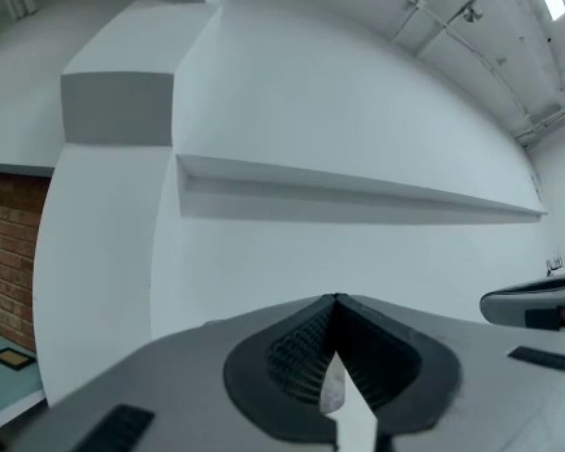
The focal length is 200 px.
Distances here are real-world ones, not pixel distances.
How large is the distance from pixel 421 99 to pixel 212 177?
1.43 m

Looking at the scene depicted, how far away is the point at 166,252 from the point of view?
0.54 metres

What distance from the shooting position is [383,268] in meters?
0.78

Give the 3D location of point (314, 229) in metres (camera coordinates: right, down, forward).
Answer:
(0.125, 0.014, 0.757)

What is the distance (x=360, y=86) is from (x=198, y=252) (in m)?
1.08

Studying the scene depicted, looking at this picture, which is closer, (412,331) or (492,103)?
(412,331)

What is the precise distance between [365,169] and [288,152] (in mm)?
306

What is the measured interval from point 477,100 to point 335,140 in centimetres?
269.4

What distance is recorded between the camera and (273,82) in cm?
68.5

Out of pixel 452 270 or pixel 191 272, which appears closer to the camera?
pixel 191 272

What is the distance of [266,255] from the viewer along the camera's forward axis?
2.289 ft

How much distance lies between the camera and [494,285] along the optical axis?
0.96 metres

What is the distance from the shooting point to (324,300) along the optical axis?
10.5 centimetres

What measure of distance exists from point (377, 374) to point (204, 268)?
0.65 meters

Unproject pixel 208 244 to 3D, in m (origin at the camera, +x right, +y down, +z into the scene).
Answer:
(-0.248, 0.065, 0.665)

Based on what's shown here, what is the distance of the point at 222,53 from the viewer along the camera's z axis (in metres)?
0.67

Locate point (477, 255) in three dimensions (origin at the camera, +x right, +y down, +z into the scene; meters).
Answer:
(1.350, 0.260, 0.967)

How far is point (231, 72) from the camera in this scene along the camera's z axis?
0.65 meters

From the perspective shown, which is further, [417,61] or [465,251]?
[417,61]

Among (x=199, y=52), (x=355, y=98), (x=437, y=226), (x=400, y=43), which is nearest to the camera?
(x=199, y=52)

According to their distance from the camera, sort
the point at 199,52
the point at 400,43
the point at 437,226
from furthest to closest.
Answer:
the point at 400,43, the point at 437,226, the point at 199,52

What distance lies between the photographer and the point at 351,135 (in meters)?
0.71

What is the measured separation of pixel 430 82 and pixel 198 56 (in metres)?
1.82
